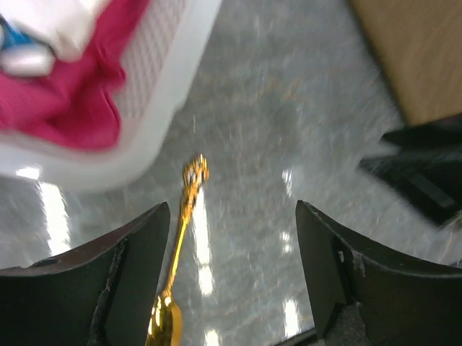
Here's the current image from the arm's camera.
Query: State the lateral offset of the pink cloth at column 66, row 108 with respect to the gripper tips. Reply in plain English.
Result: Centering the tool tip on the pink cloth calls for a sideways translation of 10.9 cm to the left.
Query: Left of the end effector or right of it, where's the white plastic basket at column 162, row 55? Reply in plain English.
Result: In the photo, the white plastic basket is found to the left of the gripper.
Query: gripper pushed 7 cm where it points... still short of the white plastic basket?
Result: yes
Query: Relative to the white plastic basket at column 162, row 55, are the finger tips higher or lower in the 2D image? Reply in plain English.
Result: The finger tips are lower in the 2D image.
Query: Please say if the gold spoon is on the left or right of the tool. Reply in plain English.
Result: With the gripper as reference, the gold spoon sits to the left.
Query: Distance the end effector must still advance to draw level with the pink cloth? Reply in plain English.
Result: The axial distance from the jaws to the pink cloth is 7.0 cm.
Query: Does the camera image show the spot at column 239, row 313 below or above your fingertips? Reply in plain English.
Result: The spot at column 239, row 313 appears below the fingertips in the camera image.
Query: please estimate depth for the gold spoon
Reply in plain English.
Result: The gold spoon has a depth from the camera of 26.0 cm.
